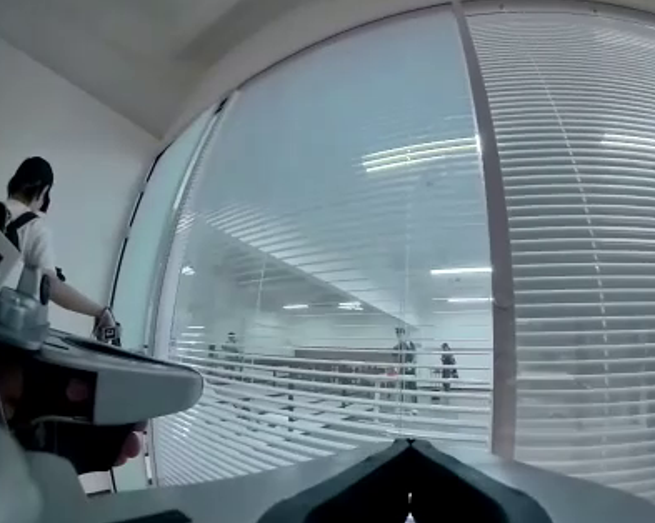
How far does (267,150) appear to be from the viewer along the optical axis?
2.355ft

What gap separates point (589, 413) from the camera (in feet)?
0.559

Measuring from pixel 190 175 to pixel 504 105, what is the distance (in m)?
0.985

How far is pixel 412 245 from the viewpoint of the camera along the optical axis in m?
0.409

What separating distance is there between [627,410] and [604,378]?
0.204 feet

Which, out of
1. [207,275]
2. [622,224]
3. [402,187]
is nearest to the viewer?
[622,224]

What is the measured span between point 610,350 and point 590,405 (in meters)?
0.083

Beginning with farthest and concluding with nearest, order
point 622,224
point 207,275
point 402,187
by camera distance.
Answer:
point 207,275, point 402,187, point 622,224

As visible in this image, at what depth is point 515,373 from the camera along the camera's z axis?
246 mm

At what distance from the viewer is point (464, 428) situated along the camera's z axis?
26.2 centimetres

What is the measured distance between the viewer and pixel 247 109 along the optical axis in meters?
0.902

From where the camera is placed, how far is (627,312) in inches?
7.12

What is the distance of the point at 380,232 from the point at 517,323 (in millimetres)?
277

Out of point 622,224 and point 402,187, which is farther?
point 402,187

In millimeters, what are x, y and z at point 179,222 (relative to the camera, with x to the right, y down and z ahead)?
(-505, -143, 868)

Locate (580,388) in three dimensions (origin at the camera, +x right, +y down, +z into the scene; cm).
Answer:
(32.3, 15.8, 19.0)

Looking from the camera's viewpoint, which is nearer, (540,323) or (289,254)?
(540,323)

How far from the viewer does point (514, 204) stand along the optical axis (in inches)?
12.72

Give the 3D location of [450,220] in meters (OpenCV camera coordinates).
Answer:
(0.197, -0.074, 0.384)

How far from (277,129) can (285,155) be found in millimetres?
136

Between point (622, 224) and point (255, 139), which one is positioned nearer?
point (622, 224)

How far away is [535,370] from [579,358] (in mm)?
66

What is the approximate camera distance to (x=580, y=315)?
0.221 metres
